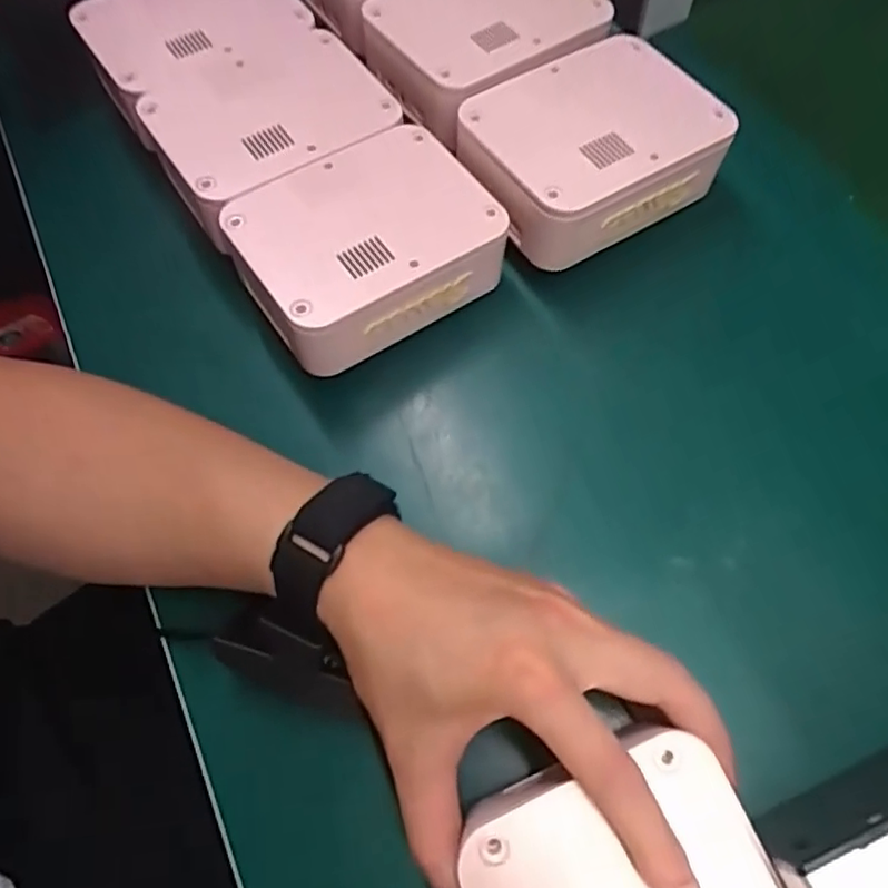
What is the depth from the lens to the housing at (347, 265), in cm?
37.3
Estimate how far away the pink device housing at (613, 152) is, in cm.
38.4
